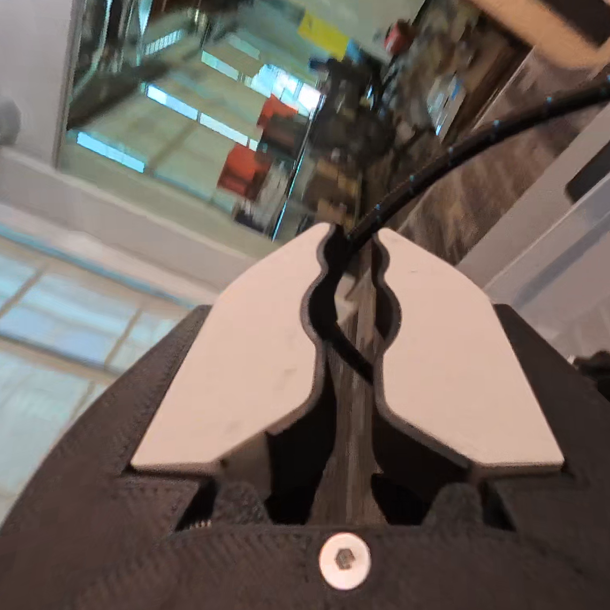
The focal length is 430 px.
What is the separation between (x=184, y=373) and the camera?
0.274 feet

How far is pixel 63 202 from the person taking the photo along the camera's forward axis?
3245 millimetres

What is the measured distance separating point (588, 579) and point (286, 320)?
0.207ft

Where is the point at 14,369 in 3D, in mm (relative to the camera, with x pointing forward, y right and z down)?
(2736, -1605, 331)

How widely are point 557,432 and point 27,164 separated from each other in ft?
12.048

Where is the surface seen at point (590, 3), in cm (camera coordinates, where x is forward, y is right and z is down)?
(31.3, 24.4, -25.8)

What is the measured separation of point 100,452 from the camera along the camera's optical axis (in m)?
0.073

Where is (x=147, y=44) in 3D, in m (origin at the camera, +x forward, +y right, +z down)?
(4.506, -1.609, -2.766)

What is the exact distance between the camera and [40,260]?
10.660ft

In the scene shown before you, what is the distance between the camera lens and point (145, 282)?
11.064 feet

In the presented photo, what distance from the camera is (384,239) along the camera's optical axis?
0.115 m

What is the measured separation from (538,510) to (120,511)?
5.6 centimetres

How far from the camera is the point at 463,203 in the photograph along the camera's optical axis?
238.0 centimetres

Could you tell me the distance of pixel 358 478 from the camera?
91.59 inches

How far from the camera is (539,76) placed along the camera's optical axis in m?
2.068
